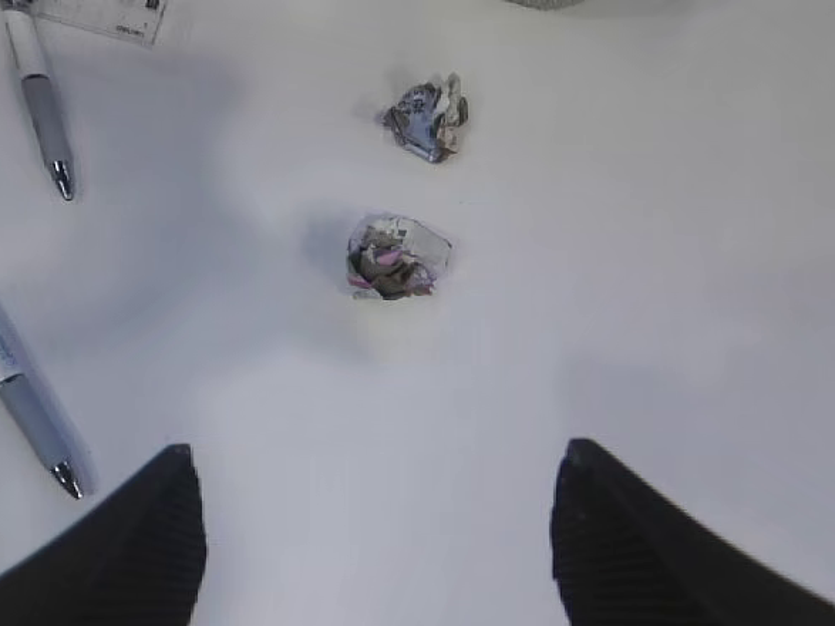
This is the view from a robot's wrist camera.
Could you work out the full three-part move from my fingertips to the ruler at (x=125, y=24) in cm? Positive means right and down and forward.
-11, -6, 25

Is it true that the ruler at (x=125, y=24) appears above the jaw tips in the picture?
yes

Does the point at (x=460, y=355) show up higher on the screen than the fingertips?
yes

